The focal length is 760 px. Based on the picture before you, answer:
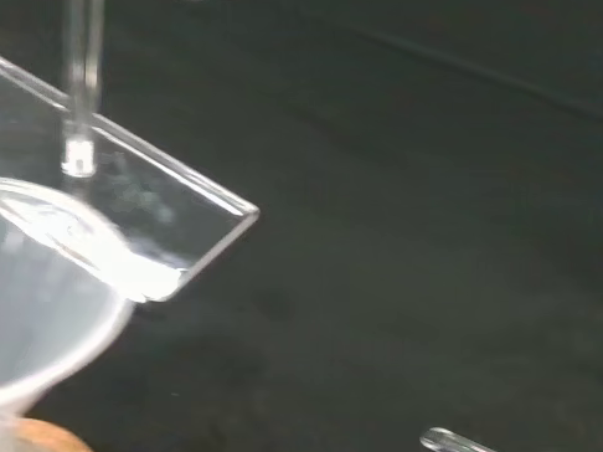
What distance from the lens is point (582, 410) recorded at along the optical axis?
0.40m

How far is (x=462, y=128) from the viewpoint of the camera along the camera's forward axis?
0.57 metres

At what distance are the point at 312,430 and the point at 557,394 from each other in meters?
0.14

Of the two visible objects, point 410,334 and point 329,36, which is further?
point 329,36

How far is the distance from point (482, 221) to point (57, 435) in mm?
302

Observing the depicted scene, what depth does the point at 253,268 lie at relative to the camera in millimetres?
426

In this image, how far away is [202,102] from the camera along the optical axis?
527 millimetres

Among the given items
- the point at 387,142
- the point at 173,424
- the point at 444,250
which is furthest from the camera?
the point at 387,142

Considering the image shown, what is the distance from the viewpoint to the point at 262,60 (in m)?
0.58

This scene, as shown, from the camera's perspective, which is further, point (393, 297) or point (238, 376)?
point (393, 297)

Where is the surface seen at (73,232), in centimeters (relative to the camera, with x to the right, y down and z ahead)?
(-7.0, 0.2, 23.2)

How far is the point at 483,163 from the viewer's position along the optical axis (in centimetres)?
54.2

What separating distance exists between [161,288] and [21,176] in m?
0.11

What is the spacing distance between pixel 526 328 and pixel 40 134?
0.31 m

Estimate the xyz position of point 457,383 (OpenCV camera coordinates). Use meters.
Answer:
(0.081, 0.082, 0.399)

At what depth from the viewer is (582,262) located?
1.597ft

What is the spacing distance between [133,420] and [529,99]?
0.42 metres

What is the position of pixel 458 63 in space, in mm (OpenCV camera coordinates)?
(129, -133, 634)

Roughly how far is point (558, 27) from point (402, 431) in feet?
1.41

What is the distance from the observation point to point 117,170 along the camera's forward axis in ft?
1.50

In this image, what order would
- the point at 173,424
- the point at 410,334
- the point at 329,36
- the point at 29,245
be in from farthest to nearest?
1. the point at 329,36
2. the point at 410,334
3. the point at 173,424
4. the point at 29,245

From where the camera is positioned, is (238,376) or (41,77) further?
(41,77)

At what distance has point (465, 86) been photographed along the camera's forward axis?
0.61 meters
